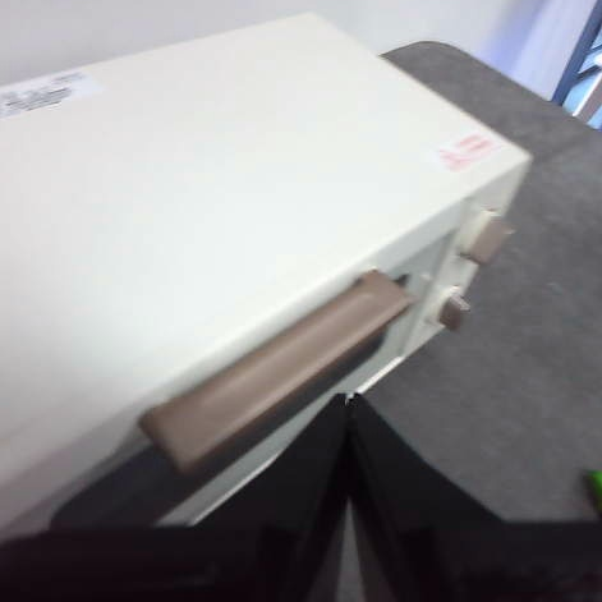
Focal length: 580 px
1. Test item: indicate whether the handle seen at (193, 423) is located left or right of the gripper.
Left
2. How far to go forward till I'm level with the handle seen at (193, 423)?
0.084 m
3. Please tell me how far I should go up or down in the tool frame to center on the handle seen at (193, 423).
Down: 0.051 m
